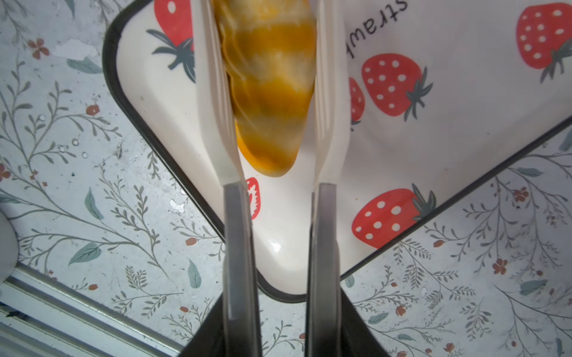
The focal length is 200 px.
- the surface at (452,300) or the surface at (452,135) farther away: the surface at (452,300)
- the surface at (107,334) depth (from camera): 0.201 m
- camera depth of the surface at (182,149): 0.168 m
- measured depth of the surface at (461,223): 0.204 m
- sensor-to-surface at (278,244) distance: 0.191 m
- spatial distance the surface at (359,261) to the surface at (452,135): 0.140 m
